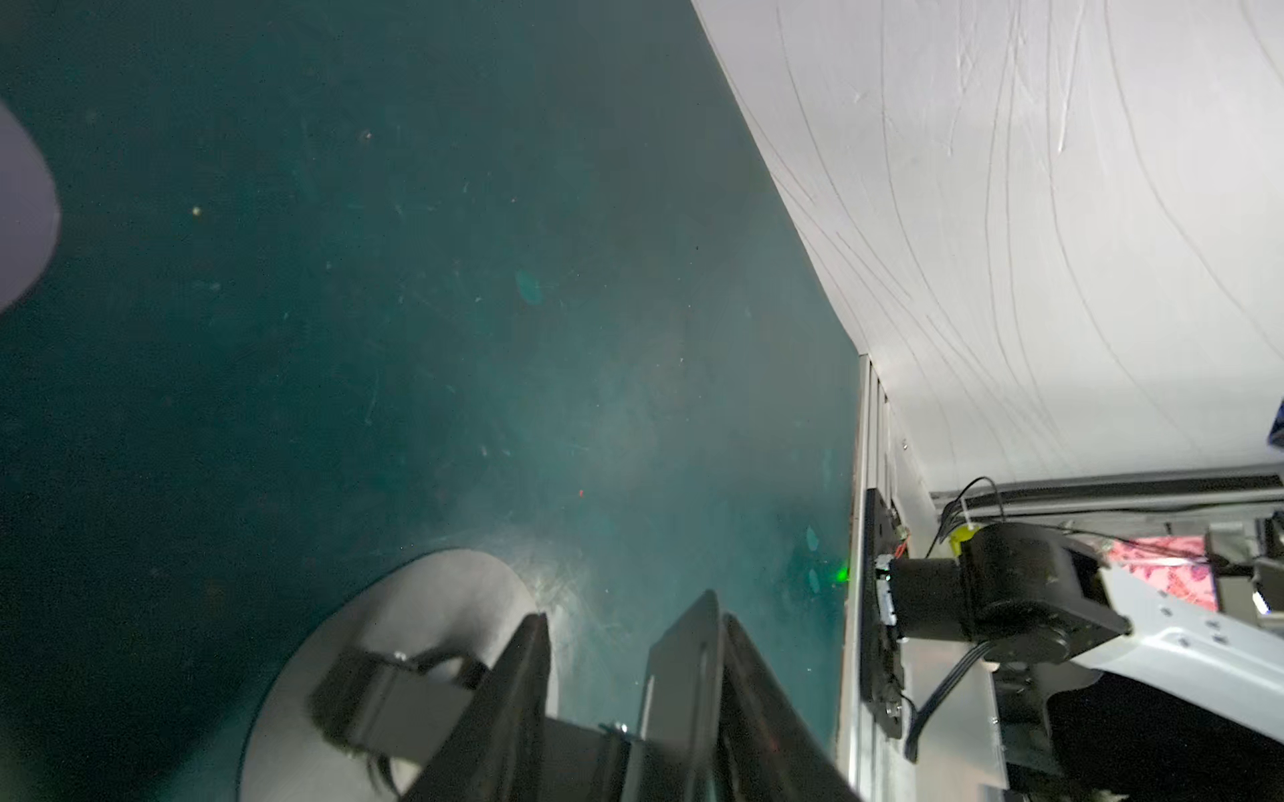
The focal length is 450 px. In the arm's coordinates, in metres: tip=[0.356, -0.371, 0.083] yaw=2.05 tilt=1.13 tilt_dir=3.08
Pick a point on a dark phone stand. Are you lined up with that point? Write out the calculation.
Dark phone stand: at (422, 716)
Where the gripper would land if lowered vertically: (465, 629)
Offset right in the image ≈ -0.019 m
Offset up in the image ≈ -0.016 m
Image right, in the arm's axes = (cos(yaw), sin(yaw)) = (cos(2.05), sin(2.05)) = (-0.461, 0.887)
Image up, in the arm's axes = (-sin(yaw), cos(yaw)) = (-0.887, -0.461)
Move = offset right × image right + offset up × image up = -0.019 × (-0.461, 0.887) + (-0.016) × (-0.887, -0.461) = (0.023, -0.009) m
Target = tip + move = (0.356, -0.371) + (0.023, -0.009) = (0.379, -0.380) m
Distance to move = √(0.023² + (-0.009)²) = 0.025 m
Lined up (within 0.02 m)? 0.025 ≥ 0.02, so no
